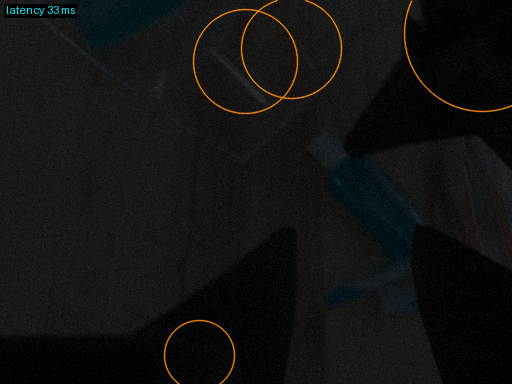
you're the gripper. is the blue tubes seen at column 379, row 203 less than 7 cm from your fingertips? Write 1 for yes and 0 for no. 0
